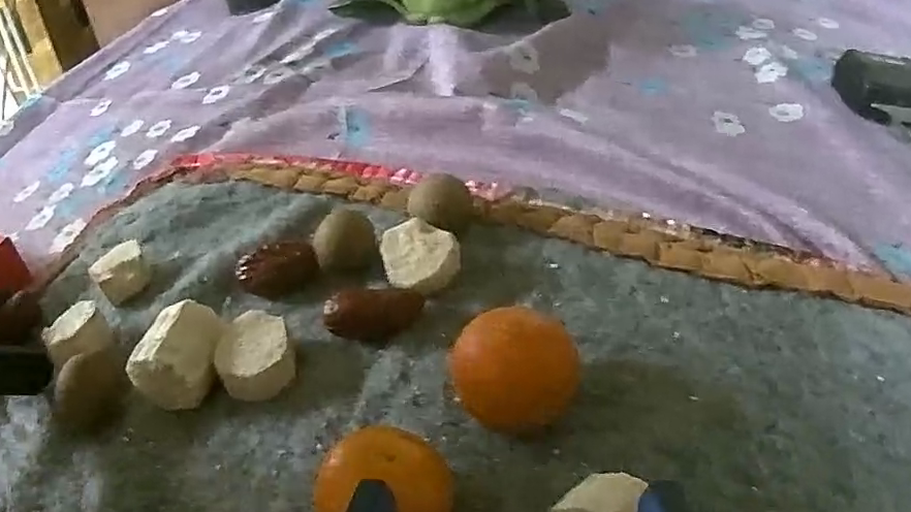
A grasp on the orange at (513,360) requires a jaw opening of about 3.3 cm.
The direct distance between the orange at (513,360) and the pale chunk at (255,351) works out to 8.4 cm.
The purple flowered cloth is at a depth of 30.6 cm.
